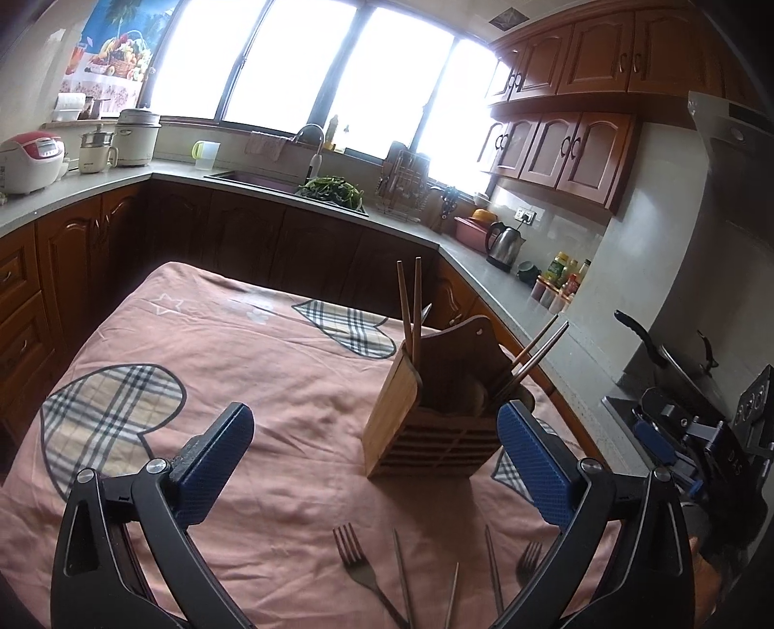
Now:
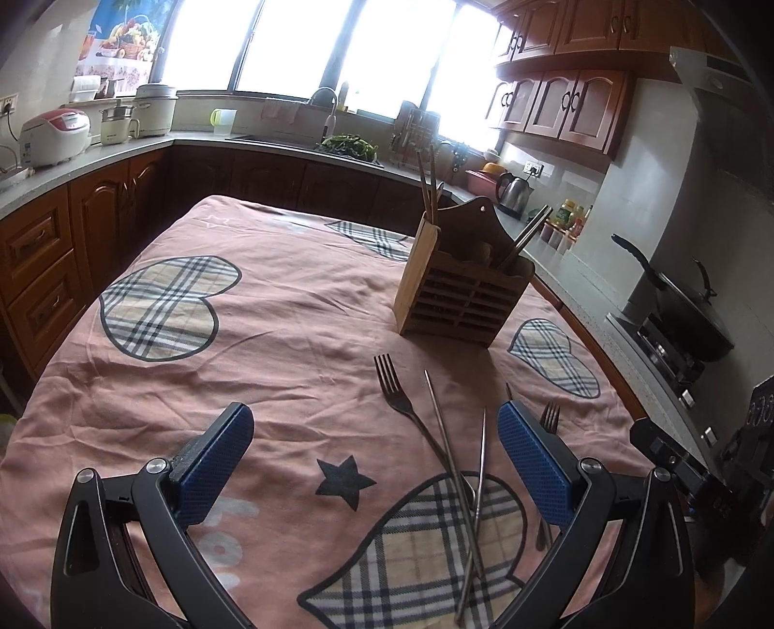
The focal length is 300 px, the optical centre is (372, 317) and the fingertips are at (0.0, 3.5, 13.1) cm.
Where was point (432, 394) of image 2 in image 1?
[398, 558]
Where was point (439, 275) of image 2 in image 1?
[416, 431]
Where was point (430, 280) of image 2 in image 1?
[406, 436]
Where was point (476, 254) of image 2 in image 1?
[465, 400]
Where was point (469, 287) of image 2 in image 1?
[452, 436]
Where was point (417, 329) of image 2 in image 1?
[388, 473]
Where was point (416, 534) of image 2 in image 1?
out of view
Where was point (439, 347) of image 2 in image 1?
[413, 489]
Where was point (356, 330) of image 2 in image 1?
[316, 479]
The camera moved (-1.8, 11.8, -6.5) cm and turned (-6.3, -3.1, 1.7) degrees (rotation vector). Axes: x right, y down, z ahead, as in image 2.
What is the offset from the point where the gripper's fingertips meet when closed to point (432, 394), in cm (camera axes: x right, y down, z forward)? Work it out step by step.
In image 1: (398, 558)
Lens distortion: too large to triangulate
Estimated depth ~ 29.3 cm
Right of the camera ~ 6.1 cm
Down from the camera ~ 7.8 cm
Offset = (right, down, depth) - fingertips = (6.1, 7.8, 29.3) - (0.0, 3.5, 13.1) = (6.1, 4.3, 16.2) cm
Would the fingertips close on that exact spot? no
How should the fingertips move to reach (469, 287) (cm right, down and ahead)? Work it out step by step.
In image 1: (452, 436)
Lens distortion: too large to triangulate
Estimated depth ~ 33.7 cm
Right of the camera ~ 11.4 cm
Down from the camera ~ -3.6 cm
Offset = (right, down, depth) - fingertips = (11.4, -3.6, 33.7) - (0.0, 3.5, 13.1) = (11.4, -7.1, 20.6) cm
Would the fingertips close on that exact spot? no
